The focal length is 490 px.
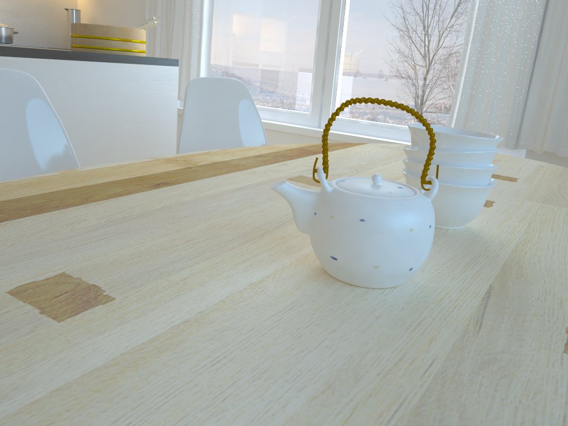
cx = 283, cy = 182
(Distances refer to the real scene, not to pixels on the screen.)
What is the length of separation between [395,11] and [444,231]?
2.66 meters

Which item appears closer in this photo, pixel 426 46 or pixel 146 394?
pixel 146 394

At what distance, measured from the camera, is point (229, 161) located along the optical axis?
120 cm

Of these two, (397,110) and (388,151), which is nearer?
(388,151)

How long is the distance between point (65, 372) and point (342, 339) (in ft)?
0.76

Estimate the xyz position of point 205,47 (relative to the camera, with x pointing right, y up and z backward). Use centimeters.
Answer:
(-61, 105, -383)

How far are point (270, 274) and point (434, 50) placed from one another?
2.79m

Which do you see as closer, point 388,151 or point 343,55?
point 388,151

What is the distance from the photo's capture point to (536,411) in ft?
1.22

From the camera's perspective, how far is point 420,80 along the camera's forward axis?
123 inches

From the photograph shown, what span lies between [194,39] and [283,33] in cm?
73

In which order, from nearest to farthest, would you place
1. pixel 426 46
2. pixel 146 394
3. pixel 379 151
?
pixel 146 394 → pixel 379 151 → pixel 426 46

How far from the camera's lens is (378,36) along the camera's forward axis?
10.6 ft

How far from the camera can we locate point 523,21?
2.56 meters

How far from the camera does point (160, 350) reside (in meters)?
0.41

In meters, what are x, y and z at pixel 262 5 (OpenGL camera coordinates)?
(-0.16, 1.32, -3.67)

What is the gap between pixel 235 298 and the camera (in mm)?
509

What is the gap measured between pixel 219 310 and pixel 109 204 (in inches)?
15.0

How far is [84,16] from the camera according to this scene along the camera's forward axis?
4.66 metres

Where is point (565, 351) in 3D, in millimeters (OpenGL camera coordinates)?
(264, -159, -460)

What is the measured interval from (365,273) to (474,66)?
256 centimetres

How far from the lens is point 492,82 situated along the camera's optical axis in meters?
2.69

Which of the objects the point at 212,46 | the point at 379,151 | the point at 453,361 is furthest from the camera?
the point at 212,46
